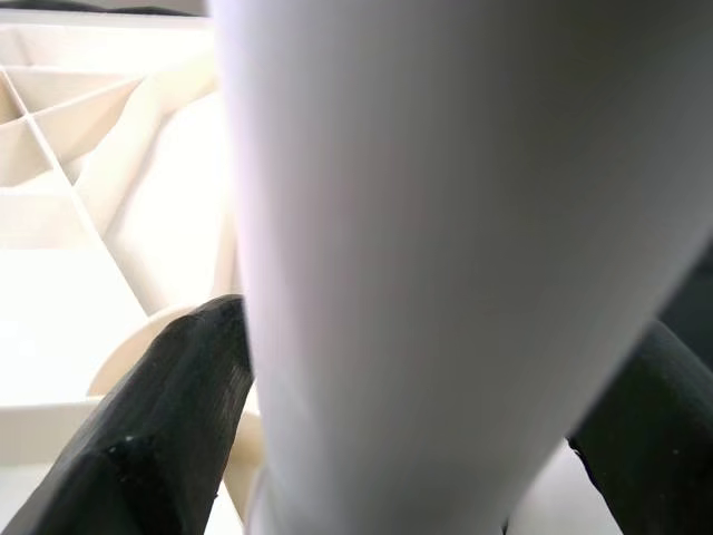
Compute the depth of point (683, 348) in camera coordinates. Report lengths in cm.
Close to 6.8 centimeters.
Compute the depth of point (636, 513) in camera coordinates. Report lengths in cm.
Close to 6.5 centimeters.
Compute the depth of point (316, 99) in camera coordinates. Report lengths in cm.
Close to 4.4 centimeters.
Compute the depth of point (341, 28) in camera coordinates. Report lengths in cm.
Close to 4.0 centimeters.
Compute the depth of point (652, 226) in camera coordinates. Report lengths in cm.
Close to 5.1 centimeters.
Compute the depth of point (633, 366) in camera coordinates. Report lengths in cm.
Close to 6.6 centimeters.
